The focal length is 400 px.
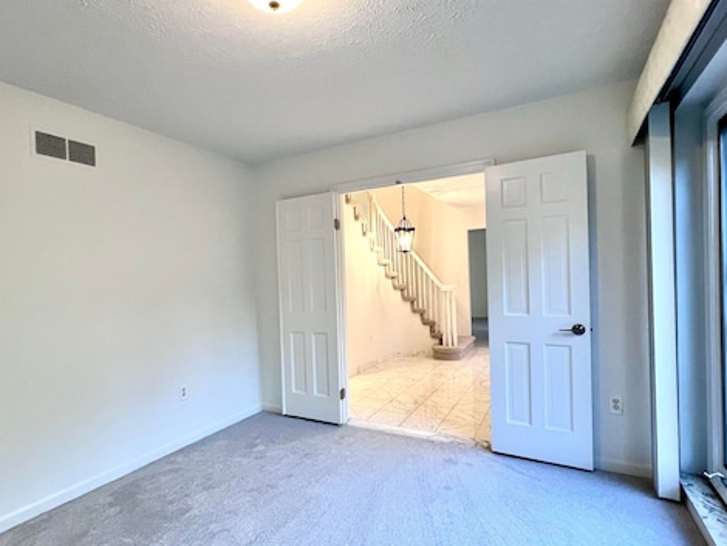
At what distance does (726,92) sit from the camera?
202cm

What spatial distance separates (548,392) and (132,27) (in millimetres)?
3133

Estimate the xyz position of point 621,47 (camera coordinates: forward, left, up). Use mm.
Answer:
(2220, -1319, 1166)

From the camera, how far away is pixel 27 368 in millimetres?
2140

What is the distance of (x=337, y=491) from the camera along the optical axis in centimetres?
239

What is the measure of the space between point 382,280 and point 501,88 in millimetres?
4075

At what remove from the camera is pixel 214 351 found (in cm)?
341

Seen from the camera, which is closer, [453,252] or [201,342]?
[201,342]

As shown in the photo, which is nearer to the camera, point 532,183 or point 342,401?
point 532,183

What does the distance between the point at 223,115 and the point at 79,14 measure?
1123 mm

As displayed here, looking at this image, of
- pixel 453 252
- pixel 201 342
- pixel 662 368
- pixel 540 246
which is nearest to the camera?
pixel 662 368

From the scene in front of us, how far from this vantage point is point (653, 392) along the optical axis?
7.76ft

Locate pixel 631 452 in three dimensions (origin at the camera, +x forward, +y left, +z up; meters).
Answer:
(2.63, -1.67, -1.14)

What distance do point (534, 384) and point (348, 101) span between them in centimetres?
227

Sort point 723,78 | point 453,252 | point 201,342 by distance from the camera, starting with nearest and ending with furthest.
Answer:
point 723,78
point 201,342
point 453,252

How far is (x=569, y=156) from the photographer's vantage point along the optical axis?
8.79 ft

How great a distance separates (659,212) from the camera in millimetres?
2334

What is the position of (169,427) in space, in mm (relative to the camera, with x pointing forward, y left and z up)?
(2965, 1526, -1210)

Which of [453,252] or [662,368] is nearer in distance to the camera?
[662,368]

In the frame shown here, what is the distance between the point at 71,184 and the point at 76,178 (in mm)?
56

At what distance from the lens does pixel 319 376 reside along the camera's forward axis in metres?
3.62

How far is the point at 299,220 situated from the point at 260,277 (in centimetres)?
74

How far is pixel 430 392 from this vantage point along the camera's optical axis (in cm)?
453
